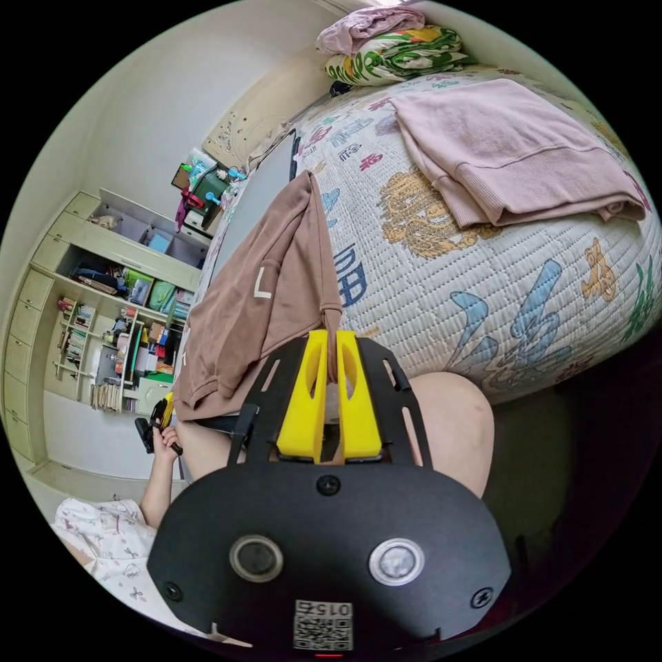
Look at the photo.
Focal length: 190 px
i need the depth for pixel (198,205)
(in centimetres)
Around 216.2cm.
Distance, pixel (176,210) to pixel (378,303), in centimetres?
415.8cm
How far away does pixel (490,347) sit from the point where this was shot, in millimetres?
It's about 191mm away.
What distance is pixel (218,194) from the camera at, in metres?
Estimated at 2.134m.
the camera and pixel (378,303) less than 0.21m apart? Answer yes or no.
No
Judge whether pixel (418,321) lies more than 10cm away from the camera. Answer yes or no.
Yes
